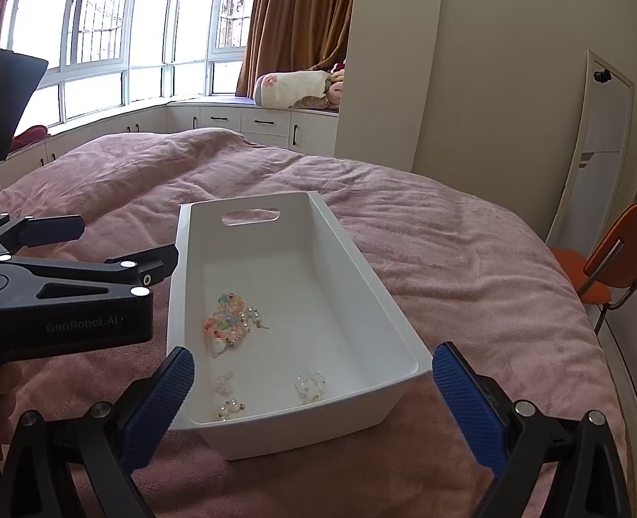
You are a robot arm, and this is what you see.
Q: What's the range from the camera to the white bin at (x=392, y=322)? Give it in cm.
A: 22.2 cm, roughly.
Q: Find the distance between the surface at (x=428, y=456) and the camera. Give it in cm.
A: Depth: 20.8 cm.
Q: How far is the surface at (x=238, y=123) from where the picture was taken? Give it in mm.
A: I'd estimate 1755 mm.
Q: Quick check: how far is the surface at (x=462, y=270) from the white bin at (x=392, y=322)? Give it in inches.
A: approx 11.3 in
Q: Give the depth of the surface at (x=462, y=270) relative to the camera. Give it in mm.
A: 444 mm.
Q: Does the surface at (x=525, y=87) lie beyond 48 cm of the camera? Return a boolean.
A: true
